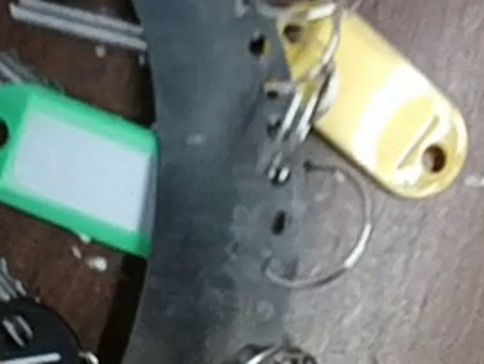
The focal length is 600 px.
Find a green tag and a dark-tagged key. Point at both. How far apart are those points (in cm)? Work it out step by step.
Green tag: at (52, 156), depth ~ 10.6 cm
Dark-tagged key: at (29, 343), depth ~ 10.5 cm
Gap in the image plane ~ 3.5 cm
Depth gap = 10.6 - 10.5 = 0.1 cm
Total distance = sqrt(gap in the image plane**2 + depth gap**2) = sqrt(3.5**2 + 0.1**2) = 3.5 cm
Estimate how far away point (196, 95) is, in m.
0.108
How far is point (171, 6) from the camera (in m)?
0.110
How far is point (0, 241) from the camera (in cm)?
10.9
